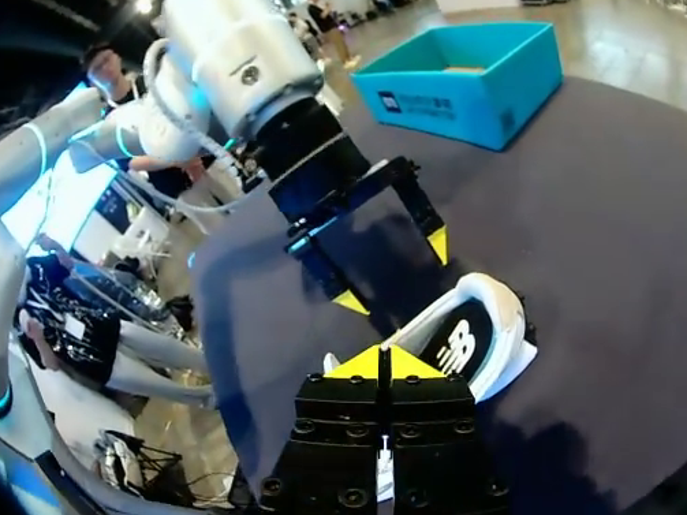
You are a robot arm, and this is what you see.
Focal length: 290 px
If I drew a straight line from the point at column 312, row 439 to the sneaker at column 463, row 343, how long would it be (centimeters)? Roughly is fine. 18 cm
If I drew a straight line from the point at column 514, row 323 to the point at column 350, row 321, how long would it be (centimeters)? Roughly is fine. 23 cm
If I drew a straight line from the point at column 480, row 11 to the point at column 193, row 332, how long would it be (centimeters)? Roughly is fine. 606 cm
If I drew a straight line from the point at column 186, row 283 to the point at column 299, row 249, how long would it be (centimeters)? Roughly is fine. 297 cm
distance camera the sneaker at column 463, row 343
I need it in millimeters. 212 mm
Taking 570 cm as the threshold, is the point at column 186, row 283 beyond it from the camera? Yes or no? No
